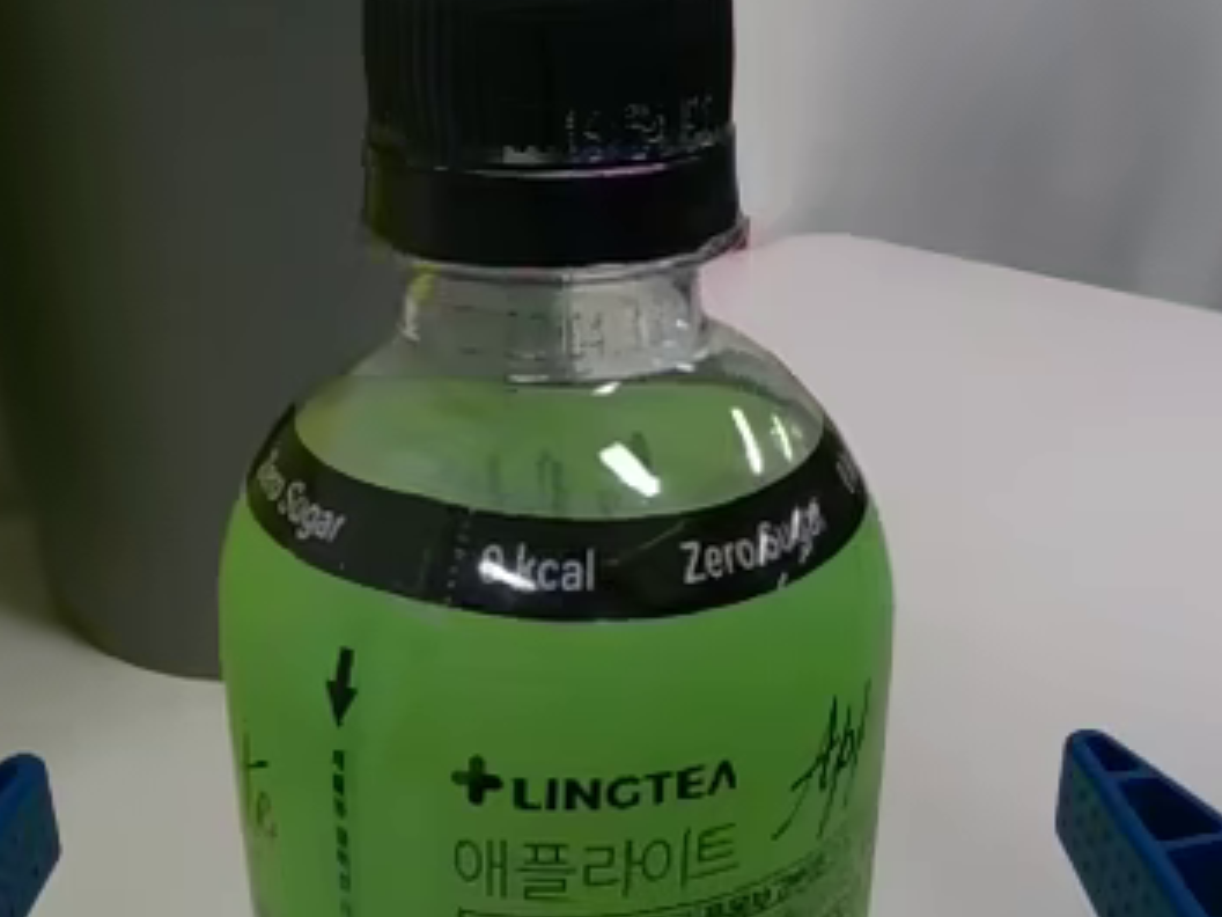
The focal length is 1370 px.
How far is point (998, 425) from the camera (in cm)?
54.6
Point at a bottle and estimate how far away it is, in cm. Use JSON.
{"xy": [557, 703], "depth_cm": 10.2}
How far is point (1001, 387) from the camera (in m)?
0.587
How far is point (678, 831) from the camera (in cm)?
10.6
